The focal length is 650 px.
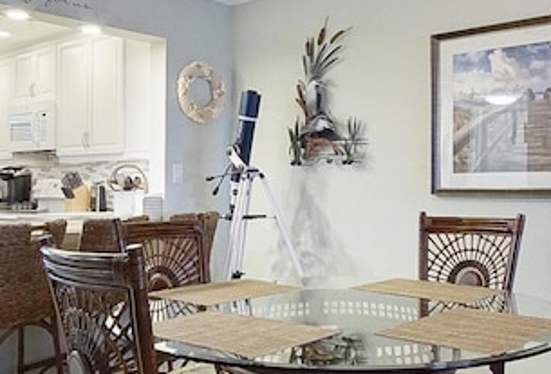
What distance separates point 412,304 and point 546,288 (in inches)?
47.5

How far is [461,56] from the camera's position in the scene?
10.6 ft

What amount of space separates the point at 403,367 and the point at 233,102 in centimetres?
326

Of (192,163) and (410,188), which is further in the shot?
(192,163)

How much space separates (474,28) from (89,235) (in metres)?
2.08

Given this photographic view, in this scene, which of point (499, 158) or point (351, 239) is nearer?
point (499, 158)

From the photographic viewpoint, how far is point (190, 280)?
8.70 feet

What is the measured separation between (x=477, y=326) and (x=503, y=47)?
183 cm

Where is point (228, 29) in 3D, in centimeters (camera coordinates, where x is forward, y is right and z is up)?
(446, -31, 107)

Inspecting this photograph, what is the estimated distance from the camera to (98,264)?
1238 mm

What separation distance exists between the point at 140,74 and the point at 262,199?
1162 millimetres

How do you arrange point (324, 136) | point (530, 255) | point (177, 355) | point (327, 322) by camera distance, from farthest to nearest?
point (324, 136), point (530, 255), point (327, 322), point (177, 355)

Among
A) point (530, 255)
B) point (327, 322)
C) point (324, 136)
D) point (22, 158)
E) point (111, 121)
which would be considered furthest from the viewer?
point (22, 158)

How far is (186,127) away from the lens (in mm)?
4238

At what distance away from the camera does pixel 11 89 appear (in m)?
5.81

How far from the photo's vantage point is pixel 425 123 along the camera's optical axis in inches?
134

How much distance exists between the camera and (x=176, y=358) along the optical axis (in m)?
1.55

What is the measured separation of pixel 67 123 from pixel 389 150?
2699mm

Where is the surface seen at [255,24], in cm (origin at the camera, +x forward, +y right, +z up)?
(431, -12, 107)

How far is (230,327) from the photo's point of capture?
69.1 inches

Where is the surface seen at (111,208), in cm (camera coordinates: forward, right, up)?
(489, -120, -16)

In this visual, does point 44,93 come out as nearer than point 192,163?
No

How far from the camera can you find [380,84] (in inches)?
142
